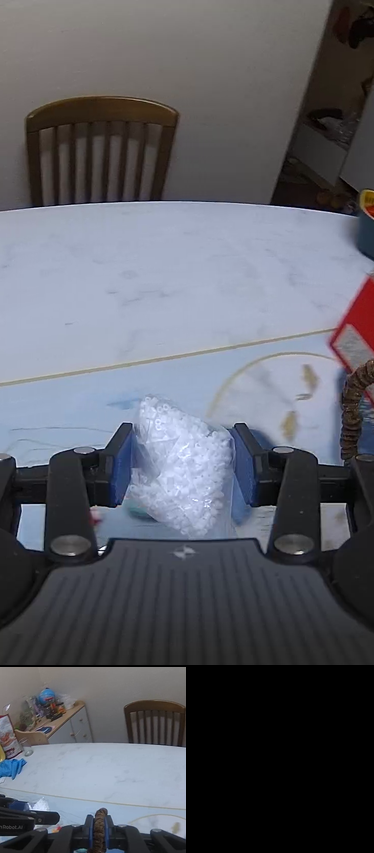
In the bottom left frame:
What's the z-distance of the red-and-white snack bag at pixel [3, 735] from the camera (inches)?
That's 28.1 in.
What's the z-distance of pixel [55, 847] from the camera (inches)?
That's 2.6 in.
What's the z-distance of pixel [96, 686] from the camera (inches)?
That's 46.0 in.
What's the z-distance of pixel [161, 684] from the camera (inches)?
That's 39.6 in.
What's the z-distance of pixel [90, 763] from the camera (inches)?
That's 23.0 in.
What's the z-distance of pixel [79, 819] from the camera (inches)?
That's 15.2 in.
